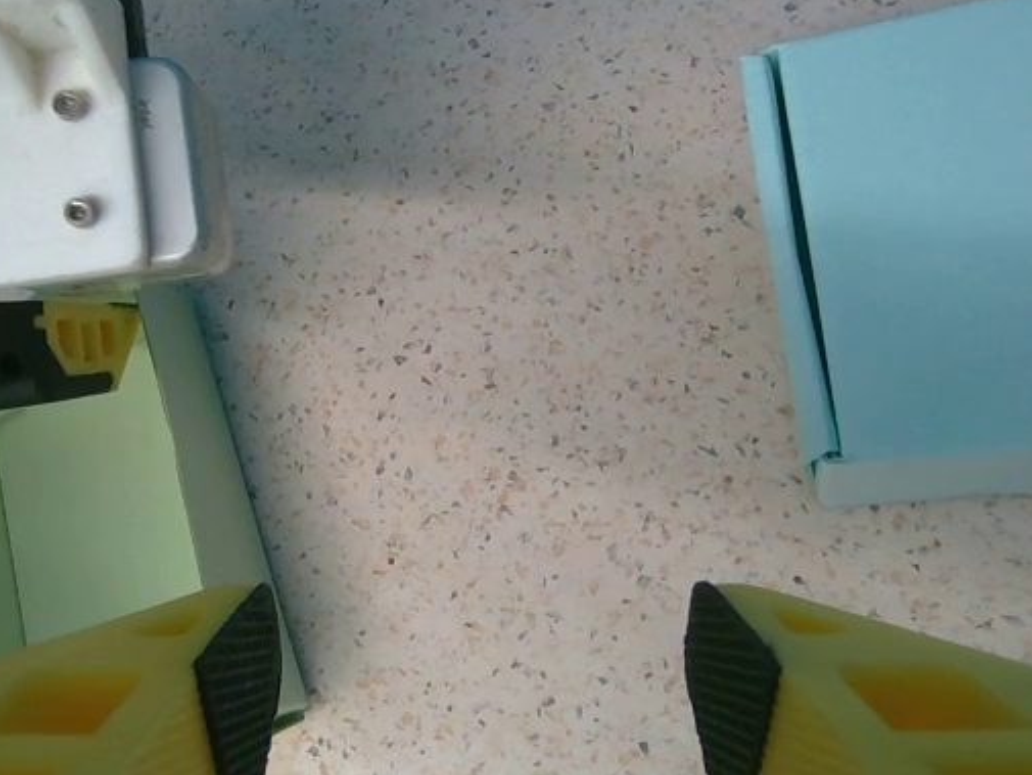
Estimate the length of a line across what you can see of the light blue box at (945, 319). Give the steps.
Real size ≈ 10.9 cm
Opposite edges: (931, 13), (954, 495)
Apparent size = √((954 − 931)² + (495 − 13)²) = 483 px
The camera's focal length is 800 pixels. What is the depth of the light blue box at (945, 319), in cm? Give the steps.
Distance from the camera = focal length × real size / apparent size = 800 × 10.9 / 483 = 18.1 cm
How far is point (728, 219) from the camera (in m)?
0.228
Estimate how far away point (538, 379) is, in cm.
23.5
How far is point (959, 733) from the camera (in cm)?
5.8
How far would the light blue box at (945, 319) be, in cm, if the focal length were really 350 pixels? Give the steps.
Distance from the camera = focal length × real size / apparent size = 350 × 10.9 / 483 = 7.9 cm
